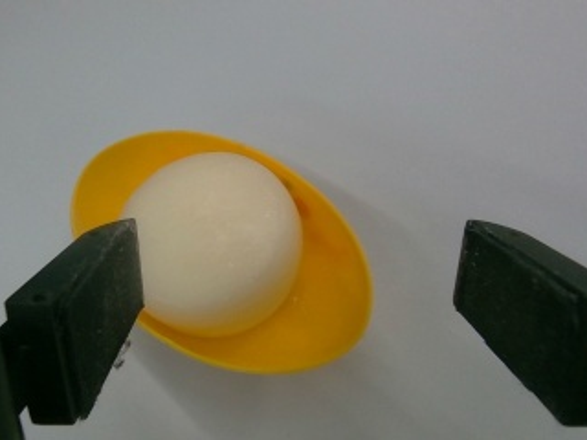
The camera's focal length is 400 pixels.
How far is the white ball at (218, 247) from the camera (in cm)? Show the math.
Actual size ≈ 6.5 cm
Endpoints: (196, 155), (239, 331)
Apparent size = √((239 - 196)² + (331 - 155)²) = 181 px
Depth = focal length · actual size / apparent size = 400 · 6.5 / 181 = 14.4 cm
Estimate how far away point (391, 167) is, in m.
0.206
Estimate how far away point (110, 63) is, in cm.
29.6
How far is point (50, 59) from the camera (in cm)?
31.3
